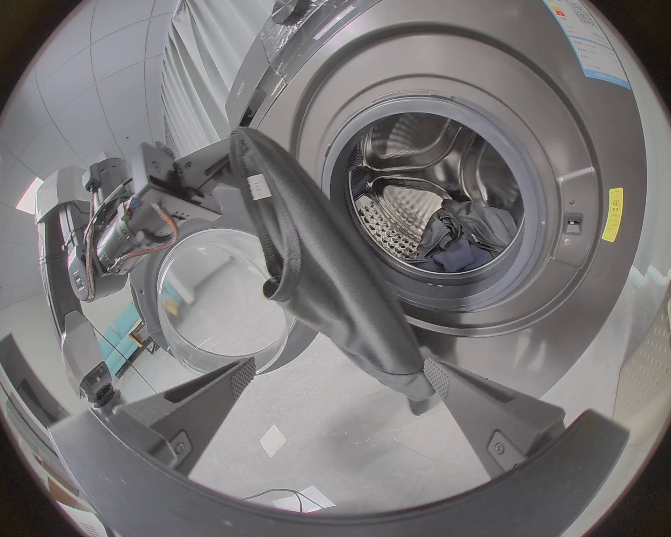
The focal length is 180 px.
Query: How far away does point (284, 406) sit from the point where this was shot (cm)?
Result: About 56.2 cm from the camera.
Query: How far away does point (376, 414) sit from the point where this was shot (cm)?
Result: About 43.1 cm from the camera.
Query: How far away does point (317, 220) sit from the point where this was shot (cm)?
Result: About 13.7 cm from the camera.
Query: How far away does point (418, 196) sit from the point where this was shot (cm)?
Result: About 47.3 cm from the camera.
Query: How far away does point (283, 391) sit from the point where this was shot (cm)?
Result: About 62.3 cm from the camera.
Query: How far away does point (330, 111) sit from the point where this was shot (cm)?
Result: About 19.2 cm from the camera.
